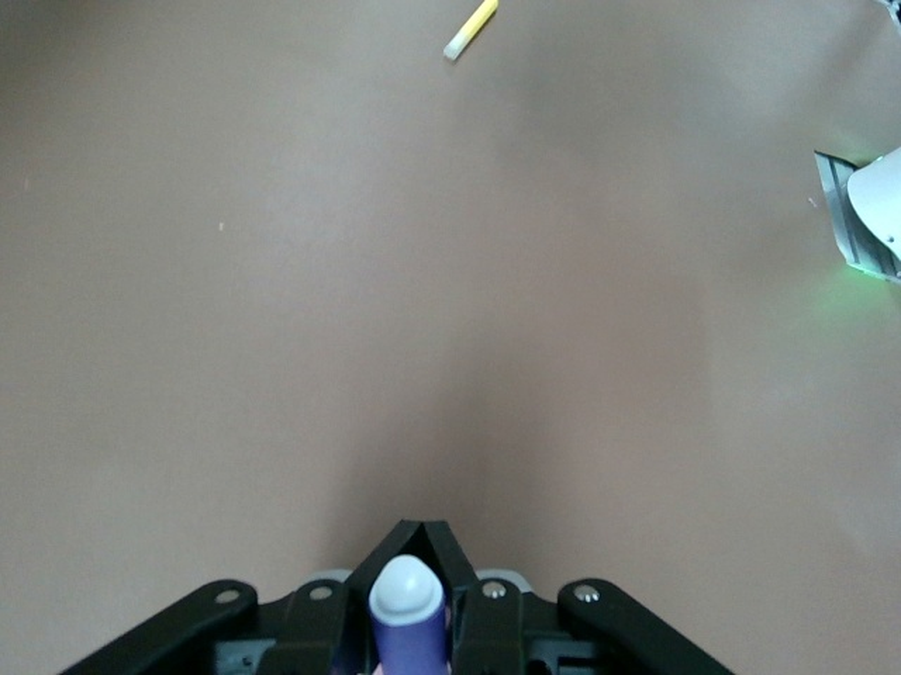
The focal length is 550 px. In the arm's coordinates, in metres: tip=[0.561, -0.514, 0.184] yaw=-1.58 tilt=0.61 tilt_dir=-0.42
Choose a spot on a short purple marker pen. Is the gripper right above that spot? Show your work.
Short purple marker pen: pixel (407, 619)
Going straight down, the gripper lands at: (357, 583)
Error right in the picture: about -0.013 m (as if seen from straight overhead; perspective puts the point's pixel right of the landing spot)
Error up in the picture: about -0.019 m
Picture right, in the arm's axes = (cos(yaw), sin(yaw)) = (cos(-1.58), sin(-1.58)) = (-0.009, -1.000)
Picture up, in the arm's axes = (-sin(yaw), cos(yaw)) = (1.000, -0.009)
Move = error right * picture right + error up * picture up = -0.013 * (-0.009, -1.000) + (-0.019) * (1.000, -0.009) = (-0.019, 0.013) m
New position = tip + move = (0.561, -0.514) + (-0.019, 0.013) = (0.542, -0.501) m
Distance to move = sqrt((-0.019)^2 + 0.013^2) = 0.023 m
Lined up (within 0.02 m)? 0.023 >= 0.02, so no
